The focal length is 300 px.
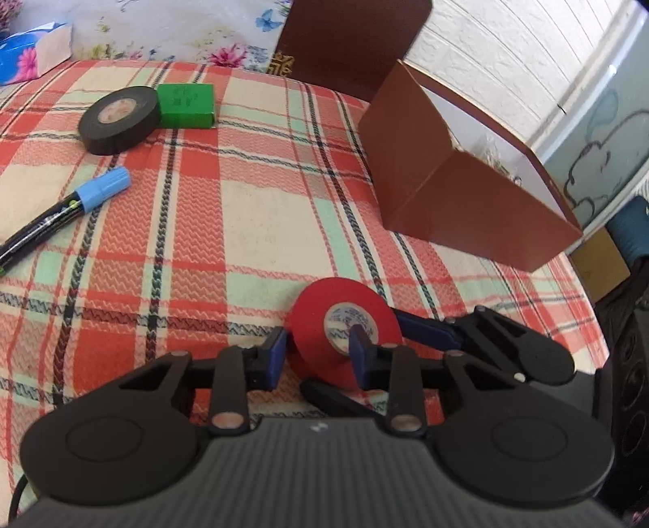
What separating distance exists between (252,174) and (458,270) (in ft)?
0.70

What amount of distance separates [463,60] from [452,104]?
0.23m

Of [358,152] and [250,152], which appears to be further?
[358,152]

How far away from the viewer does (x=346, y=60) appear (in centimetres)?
39.6

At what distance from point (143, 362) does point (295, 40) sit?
1.449 ft

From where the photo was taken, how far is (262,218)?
214 mm

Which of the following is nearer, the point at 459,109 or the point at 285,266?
the point at 285,266

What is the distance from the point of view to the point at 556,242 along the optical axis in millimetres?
292

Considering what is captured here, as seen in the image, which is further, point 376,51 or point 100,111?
point 376,51

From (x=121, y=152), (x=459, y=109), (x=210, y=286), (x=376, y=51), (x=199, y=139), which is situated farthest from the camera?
(x=376, y=51)

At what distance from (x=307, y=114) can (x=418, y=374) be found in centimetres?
33.3

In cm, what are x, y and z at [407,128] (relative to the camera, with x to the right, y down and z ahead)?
(8.5, -12.4, 25.3)

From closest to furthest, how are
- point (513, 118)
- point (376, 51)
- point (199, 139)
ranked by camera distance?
point (199, 139)
point (376, 51)
point (513, 118)

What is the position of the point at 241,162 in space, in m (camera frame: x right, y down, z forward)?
(-0.063, -0.085, 0.242)

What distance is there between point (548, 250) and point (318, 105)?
0.36 meters

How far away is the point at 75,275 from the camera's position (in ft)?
0.43

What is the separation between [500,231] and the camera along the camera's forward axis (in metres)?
0.27

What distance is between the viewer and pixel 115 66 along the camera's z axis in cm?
26.2

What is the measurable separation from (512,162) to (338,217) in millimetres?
362

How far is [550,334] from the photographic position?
284 mm

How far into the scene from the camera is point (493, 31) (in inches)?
14.63

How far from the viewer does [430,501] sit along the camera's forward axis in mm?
37

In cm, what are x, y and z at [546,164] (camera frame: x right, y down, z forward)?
(68.8, -29.0, 67.4)
